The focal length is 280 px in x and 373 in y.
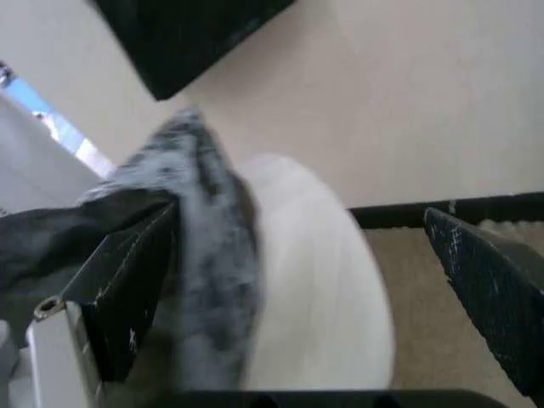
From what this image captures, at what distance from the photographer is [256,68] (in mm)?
412

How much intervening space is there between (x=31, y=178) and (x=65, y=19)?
0.929 meters

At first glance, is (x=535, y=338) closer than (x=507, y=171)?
Yes

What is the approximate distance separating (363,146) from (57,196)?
1285 millimetres

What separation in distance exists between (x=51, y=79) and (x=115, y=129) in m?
0.140

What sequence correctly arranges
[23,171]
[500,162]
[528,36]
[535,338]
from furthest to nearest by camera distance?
[23,171] > [500,162] > [528,36] > [535,338]

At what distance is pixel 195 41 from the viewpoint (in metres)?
0.328

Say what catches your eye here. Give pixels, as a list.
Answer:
- cream-white round plastic trash bin (323,288)

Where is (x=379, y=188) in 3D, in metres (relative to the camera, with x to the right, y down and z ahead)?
(0.206, -0.023, 0.510)

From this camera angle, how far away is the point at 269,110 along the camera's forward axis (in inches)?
18.21

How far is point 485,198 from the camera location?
17.44 inches

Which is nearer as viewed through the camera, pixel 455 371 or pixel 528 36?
pixel 528 36

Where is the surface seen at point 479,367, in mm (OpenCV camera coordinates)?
(315, 183, 404)

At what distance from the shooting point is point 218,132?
1.776ft

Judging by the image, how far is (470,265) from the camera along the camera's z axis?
3.73 inches

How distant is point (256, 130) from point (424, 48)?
0.281m

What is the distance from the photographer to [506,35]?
282 mm

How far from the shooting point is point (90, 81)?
55.3cm
